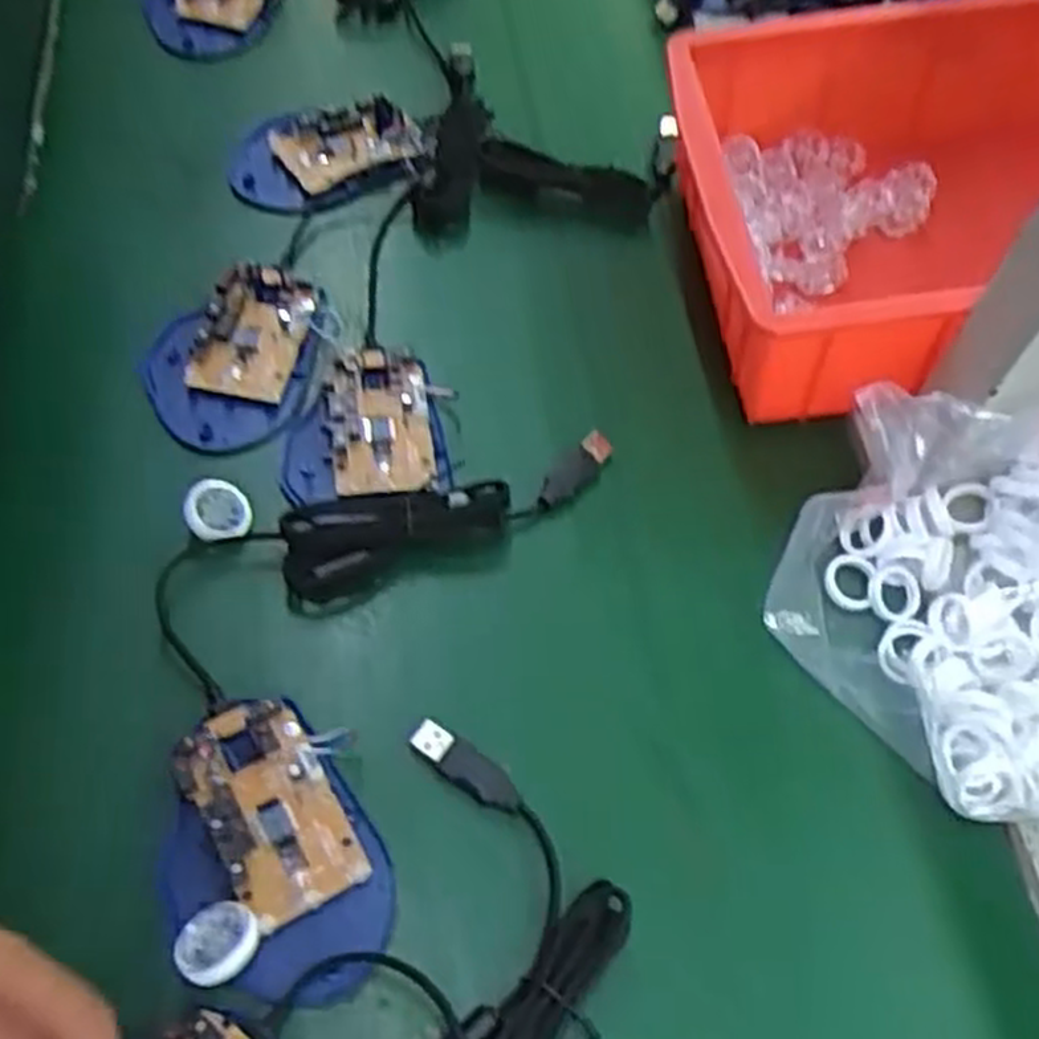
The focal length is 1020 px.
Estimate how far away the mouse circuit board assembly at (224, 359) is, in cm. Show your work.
Edges: (237, 265), (237, 452)
True size ≈ 9.0 cm
Size in the image = 452 - 265 = 187 px
Depth = focal length × true size / size in the image = 1020 × 9.0 / 187 = 49.1 cm
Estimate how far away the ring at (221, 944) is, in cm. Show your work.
Edges: (216, 902), (216, 987)
True size ≈ 2.8 cm
Size in the image = 987 - 902 = 85 px
Depth = focal length × true size / size in the image = 1020 × 2.8 / 85 = 33.6 cm
